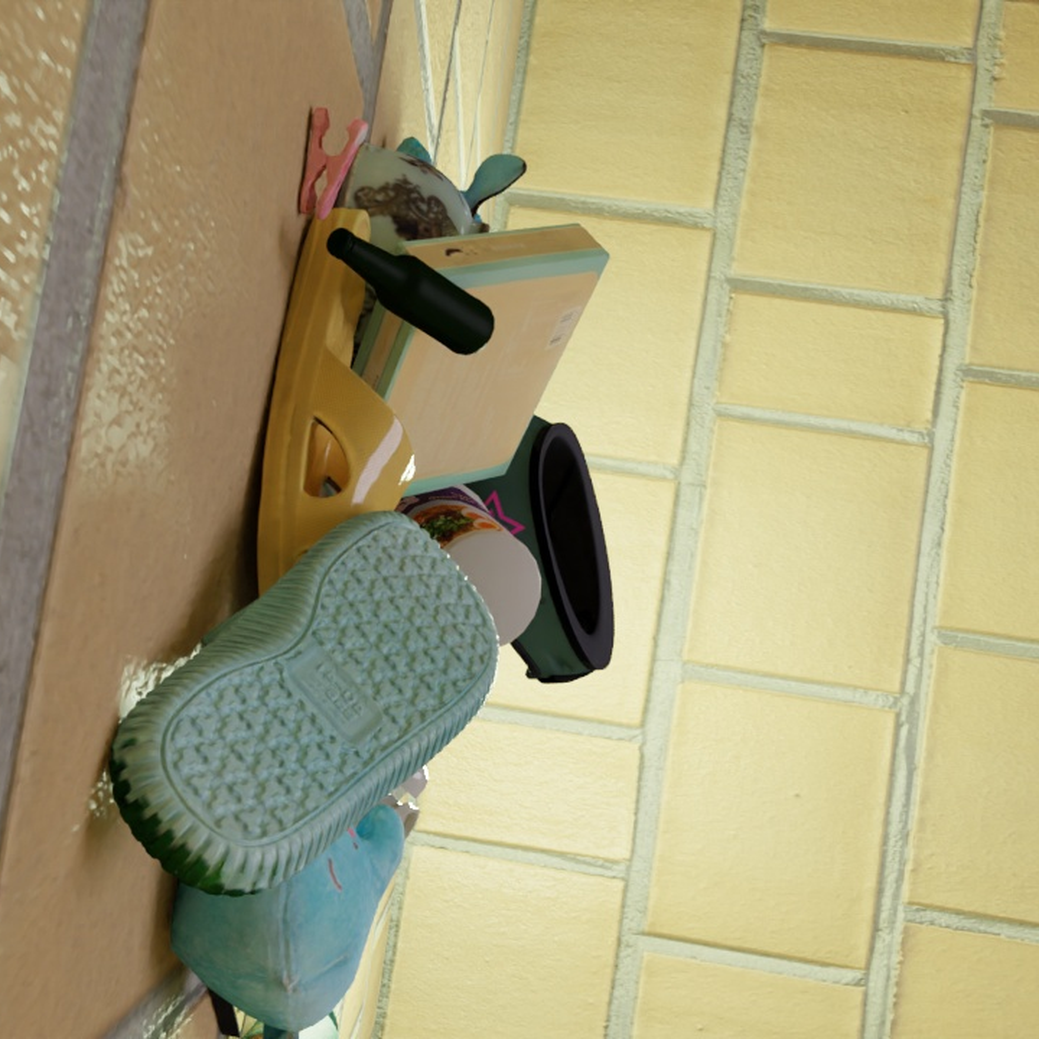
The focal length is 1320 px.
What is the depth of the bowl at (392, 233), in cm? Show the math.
Edge pixels: (341, 175), (493, 327)
Real span parallel to the image plane ≈ 14.3 cm
Apparent span = √((493 - 341)² + (327 - 175)²) = 215 px
Depth = focal length × real span / apparent span = 1320 × 14.3 / 215 = 87.8 cm
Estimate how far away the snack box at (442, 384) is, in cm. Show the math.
Edge pixels: (534, 229), (404, 492)
Real span parallel to the image plane ≈ 18.8 cm
Apparent span = √((534 - 404)² + (492 - 229)²) = 293 px
Depth = focal length × real span / apparent span = 1320 × 18.8 / 293 = 84.7 cm
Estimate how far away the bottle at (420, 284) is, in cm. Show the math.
Edge pixels: (329, 234), (489, 342)
Real span parallel to the image plane ≈ 10.3 cm
Apparent span = √((489 - 329)² + (342 - 234)²) = 193 px
Depth = focal length × real span / apparent span = 1320 × 10.3 / 193 = 70.4 cm
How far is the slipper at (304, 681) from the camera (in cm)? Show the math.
Edge pixels: (149, 855), (469, 577)
Real span parallel to the image plane ≈ 18.9 cm
Apparent span = √((469 - 149)² + (855 - 577)²) = 424 px
Depth = focal length × real span / apparent span = 1320 × 18.9 / 424 = 58.8 cm
